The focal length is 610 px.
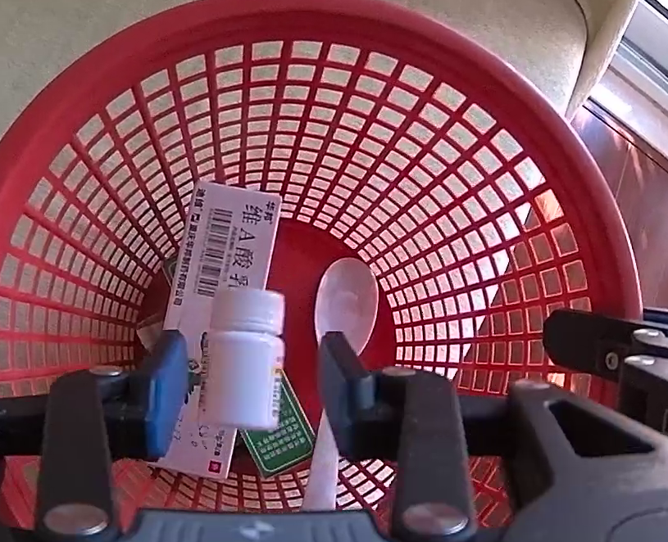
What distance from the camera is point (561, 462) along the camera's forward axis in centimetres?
7.4

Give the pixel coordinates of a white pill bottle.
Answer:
(245, 368)

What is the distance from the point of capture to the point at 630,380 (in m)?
0.130

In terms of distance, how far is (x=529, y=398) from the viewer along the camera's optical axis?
0.094 m

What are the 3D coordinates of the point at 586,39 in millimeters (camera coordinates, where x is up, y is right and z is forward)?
(203, 239, 500)

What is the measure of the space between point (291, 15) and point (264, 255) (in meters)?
0.110

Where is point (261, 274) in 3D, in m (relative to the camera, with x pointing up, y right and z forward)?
(-0.002, -0.030, 0.255)

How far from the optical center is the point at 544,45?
1.484 ft

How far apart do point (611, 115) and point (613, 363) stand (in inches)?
36.91

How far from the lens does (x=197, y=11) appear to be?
169mm

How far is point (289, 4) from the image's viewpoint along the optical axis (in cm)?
17.1

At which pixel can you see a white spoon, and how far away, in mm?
(343, 314), 337 mm

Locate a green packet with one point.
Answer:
(287, 429)

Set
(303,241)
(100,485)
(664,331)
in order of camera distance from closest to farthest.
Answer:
1. (100,485)
2. (664,331)
3. (303,241)

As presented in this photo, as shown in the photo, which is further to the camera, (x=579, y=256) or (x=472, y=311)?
(x=472, y=311)

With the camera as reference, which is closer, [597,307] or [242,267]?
[597,307]

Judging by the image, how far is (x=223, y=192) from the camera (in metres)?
0.255

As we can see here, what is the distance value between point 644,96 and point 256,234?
0.997 meters

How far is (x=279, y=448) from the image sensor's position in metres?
0.294

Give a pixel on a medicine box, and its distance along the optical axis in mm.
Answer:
[224, 265], 254 mm

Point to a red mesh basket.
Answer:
(438, 69)
